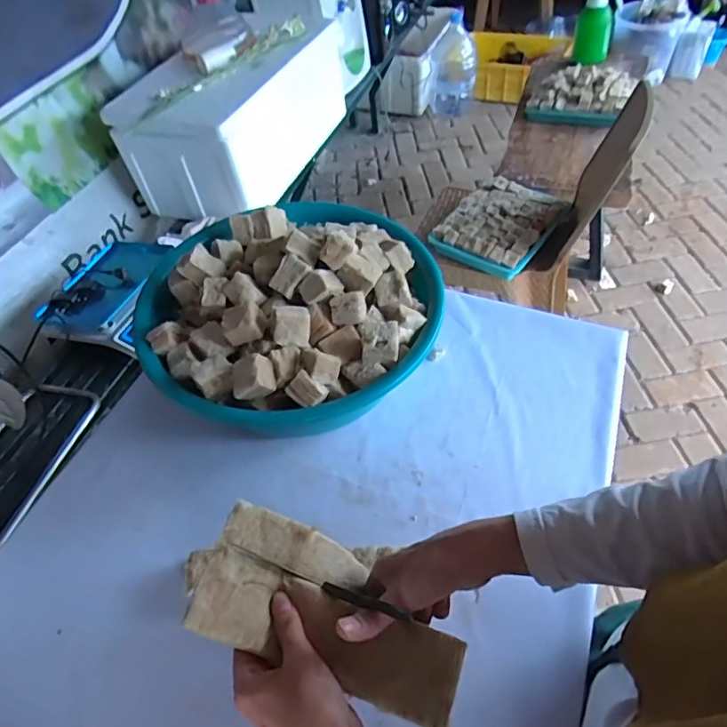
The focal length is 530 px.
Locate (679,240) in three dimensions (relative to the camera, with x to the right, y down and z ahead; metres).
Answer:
(1.152, -0.449, 1.950)

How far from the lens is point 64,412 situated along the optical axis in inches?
48.50

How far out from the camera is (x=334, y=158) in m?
2.629

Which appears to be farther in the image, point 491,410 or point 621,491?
point 491,410

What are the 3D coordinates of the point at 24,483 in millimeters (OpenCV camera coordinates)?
(-729, 257, 1149)

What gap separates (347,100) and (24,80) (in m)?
1.035

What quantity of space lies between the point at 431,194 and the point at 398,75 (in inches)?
24.40

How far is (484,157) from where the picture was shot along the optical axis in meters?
2.422

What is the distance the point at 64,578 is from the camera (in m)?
0.557

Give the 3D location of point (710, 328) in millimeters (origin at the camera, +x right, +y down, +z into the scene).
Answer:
(1093, -111, 1684)

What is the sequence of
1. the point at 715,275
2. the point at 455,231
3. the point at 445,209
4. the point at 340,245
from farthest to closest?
the point at 715,275
the point at 445,209
the point at 455,231
the point at 340,245

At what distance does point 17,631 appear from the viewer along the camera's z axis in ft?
1.723

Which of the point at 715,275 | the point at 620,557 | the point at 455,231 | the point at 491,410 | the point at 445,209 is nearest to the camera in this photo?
the point at 620,557

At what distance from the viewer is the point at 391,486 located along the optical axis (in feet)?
1.976

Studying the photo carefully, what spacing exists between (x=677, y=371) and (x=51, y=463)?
1.687m

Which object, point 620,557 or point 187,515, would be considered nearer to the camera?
point 620,557

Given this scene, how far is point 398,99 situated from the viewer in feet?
8.657

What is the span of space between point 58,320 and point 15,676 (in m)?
0.983

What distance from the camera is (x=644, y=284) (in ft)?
6.023

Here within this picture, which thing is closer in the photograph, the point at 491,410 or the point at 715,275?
the point at 491,410

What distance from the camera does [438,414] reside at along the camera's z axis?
0.658 meters

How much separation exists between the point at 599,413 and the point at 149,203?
5.061 feet

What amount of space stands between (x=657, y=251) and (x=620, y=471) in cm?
94.6
